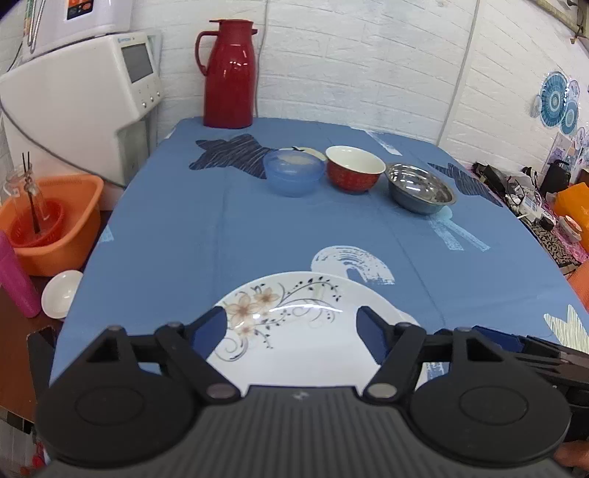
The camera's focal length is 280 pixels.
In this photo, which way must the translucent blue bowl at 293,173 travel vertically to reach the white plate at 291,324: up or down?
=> down
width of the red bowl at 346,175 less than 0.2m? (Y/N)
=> Y
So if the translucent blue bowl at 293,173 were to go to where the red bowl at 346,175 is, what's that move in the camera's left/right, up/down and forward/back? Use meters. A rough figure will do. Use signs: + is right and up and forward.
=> (+0.08, +0.00, +0.00)
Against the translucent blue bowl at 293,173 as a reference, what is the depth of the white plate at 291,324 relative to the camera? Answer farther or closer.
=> closer
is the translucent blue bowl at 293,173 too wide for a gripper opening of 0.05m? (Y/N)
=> Y
